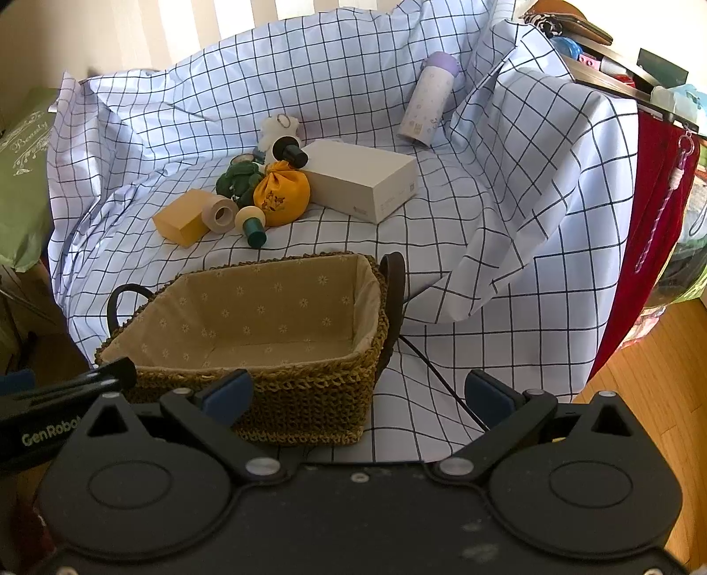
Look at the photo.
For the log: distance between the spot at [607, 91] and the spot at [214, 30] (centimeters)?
71.1
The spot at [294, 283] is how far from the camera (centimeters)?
34.1
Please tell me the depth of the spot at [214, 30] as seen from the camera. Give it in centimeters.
47.5
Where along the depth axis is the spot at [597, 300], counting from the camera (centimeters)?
26.6
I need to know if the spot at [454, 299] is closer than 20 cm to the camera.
No.
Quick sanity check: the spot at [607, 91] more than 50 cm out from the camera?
No.
